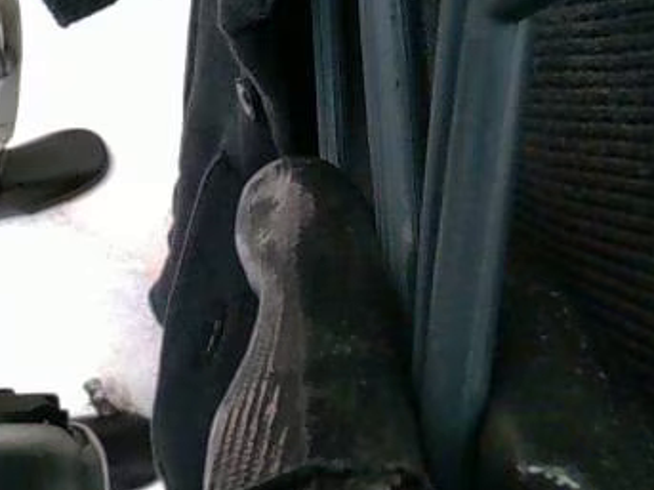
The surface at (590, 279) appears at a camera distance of 0.07 meters.
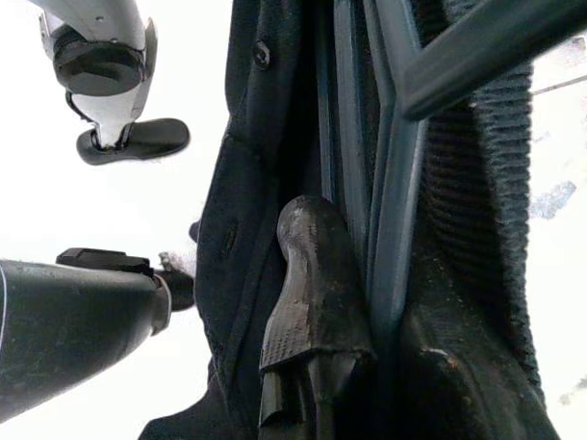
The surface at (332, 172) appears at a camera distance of 0.10 meters.
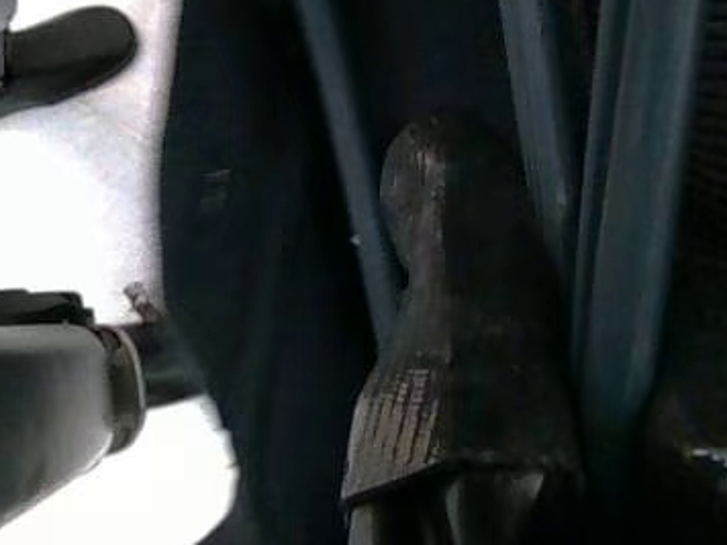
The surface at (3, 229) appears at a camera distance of 0.65 meters.
